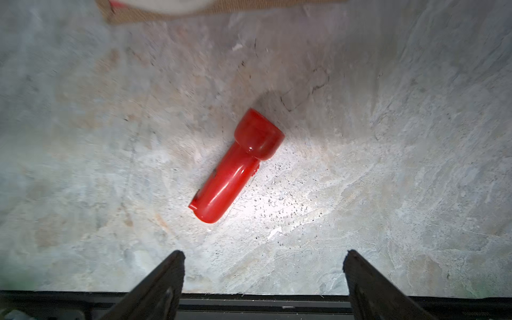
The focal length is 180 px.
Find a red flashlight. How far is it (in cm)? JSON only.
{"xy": [258, 137], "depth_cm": 16.4}
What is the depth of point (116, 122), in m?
0.205
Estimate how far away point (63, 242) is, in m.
0.230
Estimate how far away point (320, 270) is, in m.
0.232
